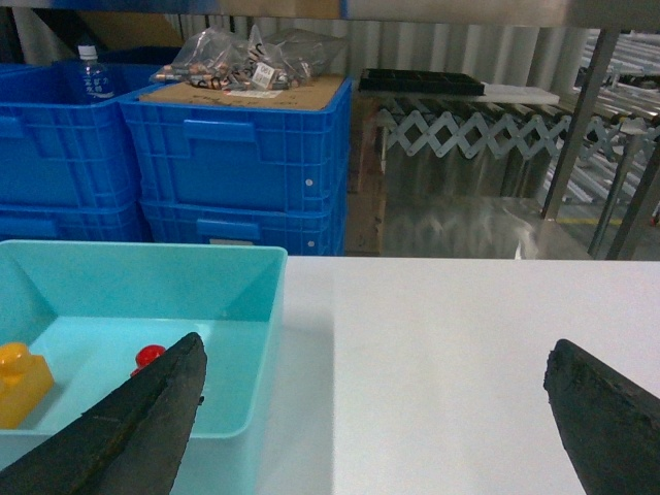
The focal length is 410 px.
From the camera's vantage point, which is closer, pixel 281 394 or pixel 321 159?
pixel 281 394

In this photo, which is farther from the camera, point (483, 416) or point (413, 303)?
point (413, 303)

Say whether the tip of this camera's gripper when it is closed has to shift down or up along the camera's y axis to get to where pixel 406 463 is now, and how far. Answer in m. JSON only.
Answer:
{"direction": "down", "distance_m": 0.151}

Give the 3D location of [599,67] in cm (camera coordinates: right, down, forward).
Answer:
(74.0, -53.4, 114.3)

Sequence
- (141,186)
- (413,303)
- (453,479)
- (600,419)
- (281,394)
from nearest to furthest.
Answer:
(600,419) < (453,479) < (281,394) < (413,303) < (141,186)

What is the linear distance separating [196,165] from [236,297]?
26.5cm

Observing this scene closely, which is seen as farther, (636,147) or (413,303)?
(636,147)

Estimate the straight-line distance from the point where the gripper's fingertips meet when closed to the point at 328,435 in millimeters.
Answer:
300

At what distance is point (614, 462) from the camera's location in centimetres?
7.9

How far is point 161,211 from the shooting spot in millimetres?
677

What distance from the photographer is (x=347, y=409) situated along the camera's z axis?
15.53 inches

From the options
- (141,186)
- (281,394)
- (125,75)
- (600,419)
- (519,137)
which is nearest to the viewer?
(600,419)

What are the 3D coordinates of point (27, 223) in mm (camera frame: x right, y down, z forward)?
(-475, -55, 642)

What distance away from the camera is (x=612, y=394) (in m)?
0.079

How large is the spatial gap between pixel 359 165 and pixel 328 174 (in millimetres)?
404

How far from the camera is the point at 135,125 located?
2.002ft

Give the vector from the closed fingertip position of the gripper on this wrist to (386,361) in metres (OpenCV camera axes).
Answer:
(0.048, 0.090, 0.351)

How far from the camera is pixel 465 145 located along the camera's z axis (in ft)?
4.942

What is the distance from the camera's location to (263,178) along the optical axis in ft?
2.075

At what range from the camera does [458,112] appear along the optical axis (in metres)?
1.471

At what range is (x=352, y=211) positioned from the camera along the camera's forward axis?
1.088 metres

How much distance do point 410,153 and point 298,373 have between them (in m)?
1.222

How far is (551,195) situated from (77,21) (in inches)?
63.20

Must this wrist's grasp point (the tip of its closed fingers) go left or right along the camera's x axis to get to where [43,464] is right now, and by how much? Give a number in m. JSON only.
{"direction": "left", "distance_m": 0.053}

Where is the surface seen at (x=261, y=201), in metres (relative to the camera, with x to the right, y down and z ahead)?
(-0.115, -0.090, 0.653)

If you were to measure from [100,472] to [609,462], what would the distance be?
0.299ft

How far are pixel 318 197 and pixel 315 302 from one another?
0.185 m
